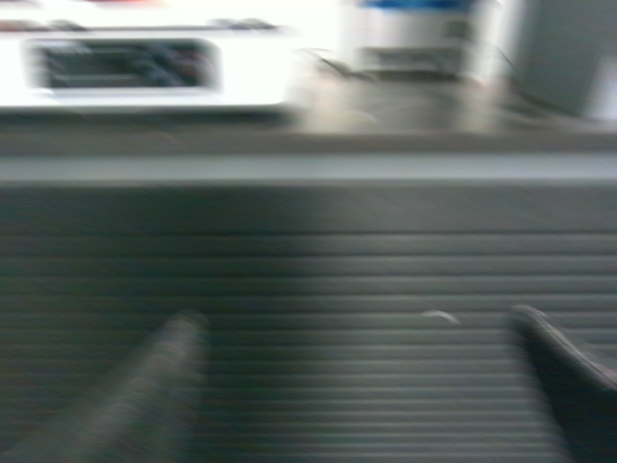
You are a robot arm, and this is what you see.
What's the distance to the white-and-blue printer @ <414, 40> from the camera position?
18.9 inches
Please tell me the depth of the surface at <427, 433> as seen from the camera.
17.8 inches
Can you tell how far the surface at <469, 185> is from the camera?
12.8 inches
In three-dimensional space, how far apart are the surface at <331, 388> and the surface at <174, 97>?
12.7 inches
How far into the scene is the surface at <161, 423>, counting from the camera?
3.2 inches
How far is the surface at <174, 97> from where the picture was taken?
12.6 inches
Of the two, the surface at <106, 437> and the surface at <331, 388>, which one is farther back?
The surface at <331, 388>
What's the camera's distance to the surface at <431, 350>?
15.3 inches
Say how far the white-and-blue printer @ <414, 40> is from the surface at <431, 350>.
14.6 inches
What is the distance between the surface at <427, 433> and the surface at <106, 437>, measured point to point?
18.3 inches
